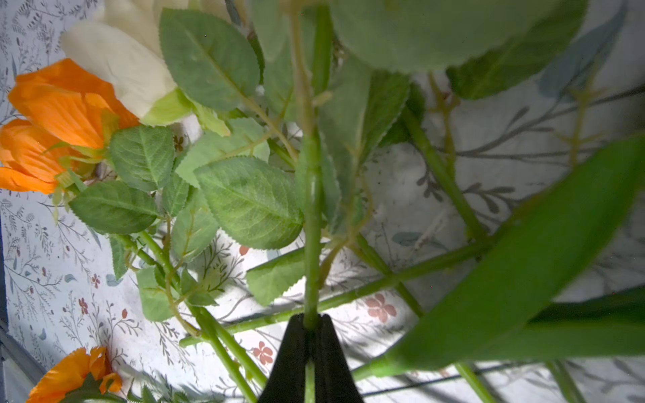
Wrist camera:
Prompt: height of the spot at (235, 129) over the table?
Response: 2.5 centimetres

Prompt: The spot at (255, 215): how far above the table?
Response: 2.5 centimetres

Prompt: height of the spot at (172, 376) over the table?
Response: 0.0 centimetres

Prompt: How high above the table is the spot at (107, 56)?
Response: 5.2 centimetres

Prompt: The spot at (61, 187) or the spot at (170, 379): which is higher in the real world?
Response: The spot at (61, 187)

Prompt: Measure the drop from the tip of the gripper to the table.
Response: 3.4 centimetres

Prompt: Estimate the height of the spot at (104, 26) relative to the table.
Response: 5.2 centimetres

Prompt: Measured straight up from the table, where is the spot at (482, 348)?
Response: 2.5 centimetres

